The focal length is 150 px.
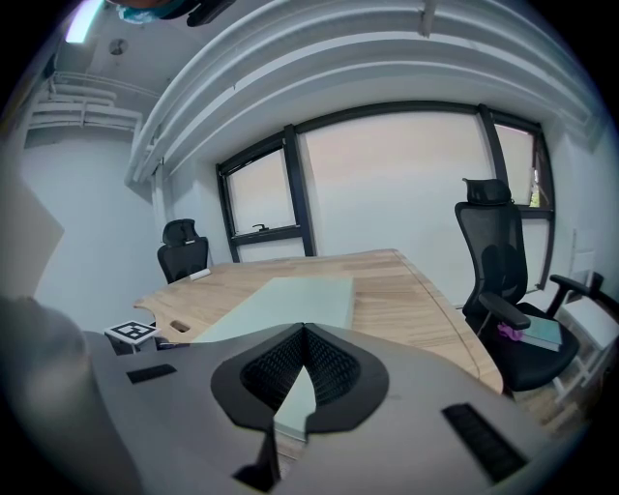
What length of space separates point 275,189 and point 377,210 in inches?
35.21

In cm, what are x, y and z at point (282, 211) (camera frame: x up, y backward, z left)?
(35.8, -128.5, 23.9)

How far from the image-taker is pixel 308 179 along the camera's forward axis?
114.8 centimetres

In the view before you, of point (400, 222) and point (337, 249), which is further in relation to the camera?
point (337, 249)

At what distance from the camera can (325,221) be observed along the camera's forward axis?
1184mm

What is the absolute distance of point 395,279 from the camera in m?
0.42

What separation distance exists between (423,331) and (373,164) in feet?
3.67

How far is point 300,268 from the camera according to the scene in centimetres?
70.8

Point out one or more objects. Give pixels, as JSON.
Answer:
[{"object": "board", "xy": [280, 300]}]

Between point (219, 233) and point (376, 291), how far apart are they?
1.55 metres

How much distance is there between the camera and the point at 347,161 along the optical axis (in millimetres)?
1010

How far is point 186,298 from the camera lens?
0.52 metres

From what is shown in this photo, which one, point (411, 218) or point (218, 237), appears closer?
point (411, 218)

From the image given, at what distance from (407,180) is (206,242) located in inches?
70.04

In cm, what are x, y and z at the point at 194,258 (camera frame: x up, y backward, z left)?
(-6.8, -109.6, 100.6)

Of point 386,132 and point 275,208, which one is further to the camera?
point 275,208

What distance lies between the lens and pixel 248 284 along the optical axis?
1.956 feet

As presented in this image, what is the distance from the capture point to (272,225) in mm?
1361
